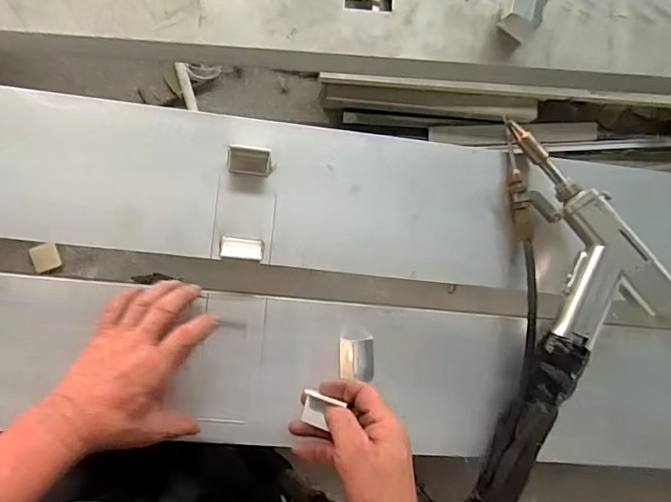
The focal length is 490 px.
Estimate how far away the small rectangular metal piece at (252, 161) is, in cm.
50.3
